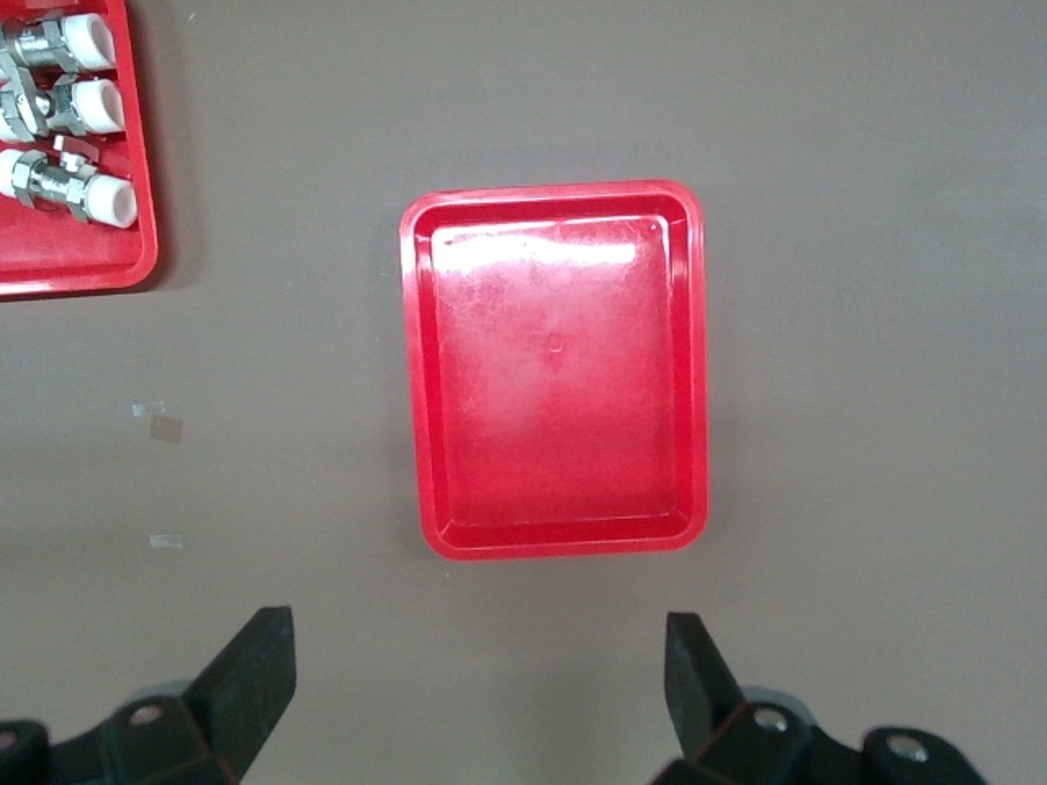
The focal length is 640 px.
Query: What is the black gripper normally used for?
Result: Grasping and moving objects
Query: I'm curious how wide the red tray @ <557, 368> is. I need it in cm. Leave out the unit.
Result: 26.8
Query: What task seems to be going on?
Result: A gripper seems to be set up to move metal fittings with white ends between trays.
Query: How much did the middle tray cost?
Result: I can't tell the tray's price from a photo.
